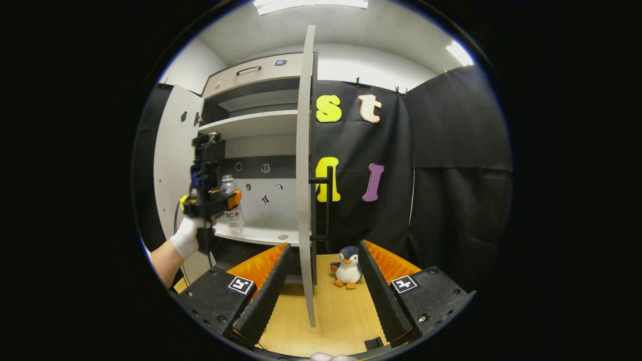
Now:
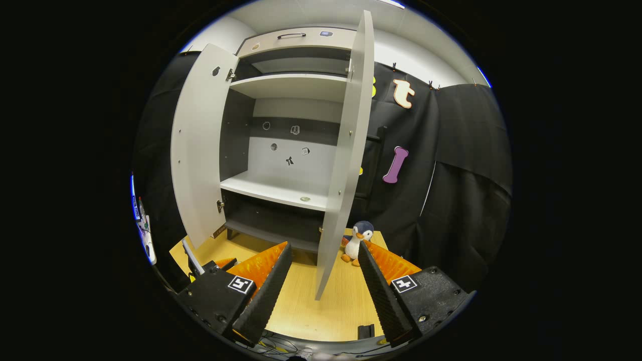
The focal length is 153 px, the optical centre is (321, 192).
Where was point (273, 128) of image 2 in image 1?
[245, 169]
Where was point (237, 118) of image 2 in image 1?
[211, 161]
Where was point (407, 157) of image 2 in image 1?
[383, 172]
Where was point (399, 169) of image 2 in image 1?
[377, 185]
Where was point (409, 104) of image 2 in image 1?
[377, 118]
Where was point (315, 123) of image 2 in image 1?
[282, 157]
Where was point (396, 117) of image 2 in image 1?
[366, 134]
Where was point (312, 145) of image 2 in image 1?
[284, 181]
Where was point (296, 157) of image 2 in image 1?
[271, 195]
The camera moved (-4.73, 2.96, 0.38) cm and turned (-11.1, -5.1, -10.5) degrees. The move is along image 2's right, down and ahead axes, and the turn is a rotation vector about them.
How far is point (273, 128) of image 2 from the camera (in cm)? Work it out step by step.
In image 1: (245, 169)
Lens distortion: too large to triangulate
Estimated depth ≈ 70.6 cm
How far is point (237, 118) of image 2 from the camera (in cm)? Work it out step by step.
In image 1: (211, 161)
Lens distortion: too large to triangulate
Estimated depth ≈ 54.8 cm
